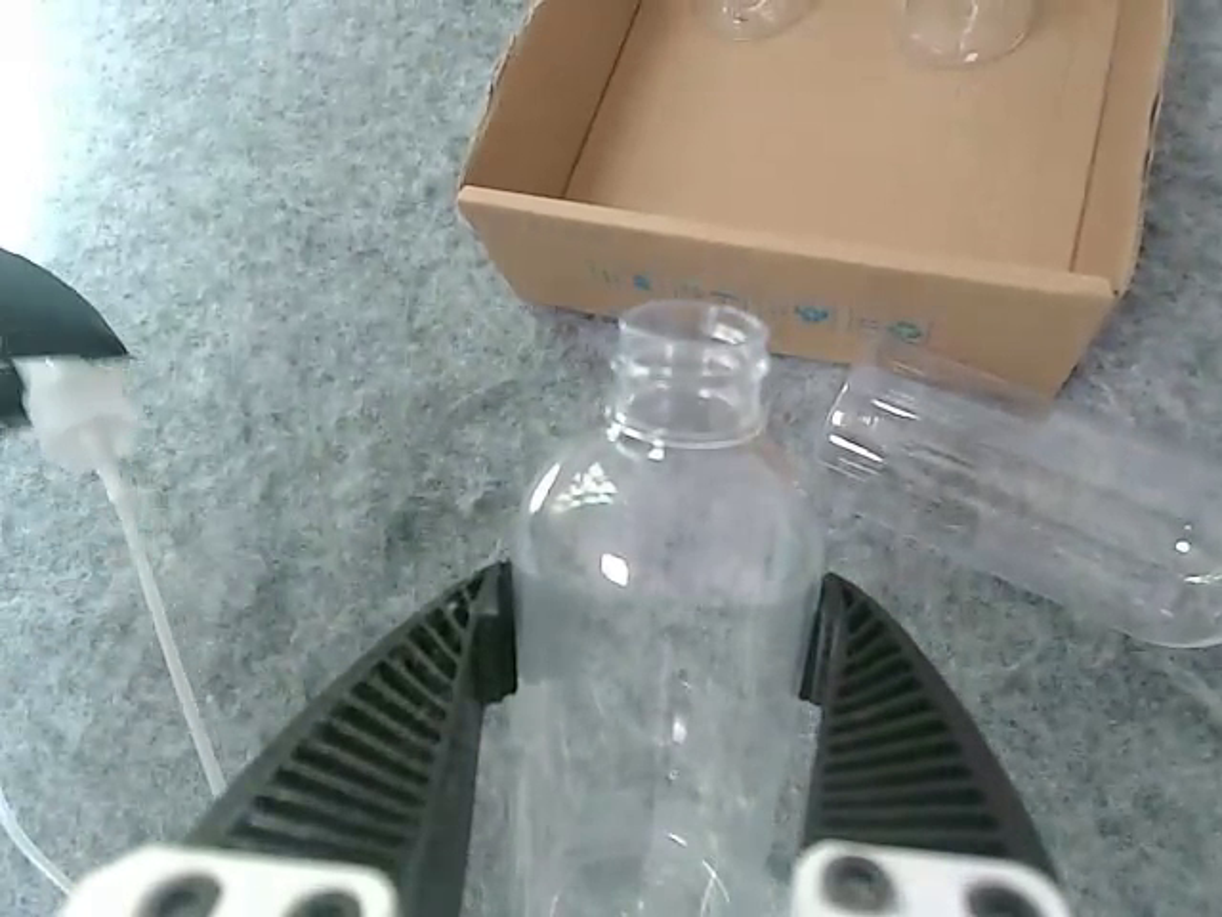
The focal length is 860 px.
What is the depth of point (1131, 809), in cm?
19.1
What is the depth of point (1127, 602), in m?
0.20
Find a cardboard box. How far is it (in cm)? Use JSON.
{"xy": [812, 180], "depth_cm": 26.2}
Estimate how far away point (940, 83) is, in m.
0.26
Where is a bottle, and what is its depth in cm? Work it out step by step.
Position in the image: (669, 539)
Opposite edges: (518, 607), (810, 613)
Size in the image = √((810 − 518)² + (613 − 607)²) = 292 px
True size ≈ 4.2 cm
Depth = focal length × true size ÷ size in the image = 860 × 4.2 ÷ 292 = 12.4 cm
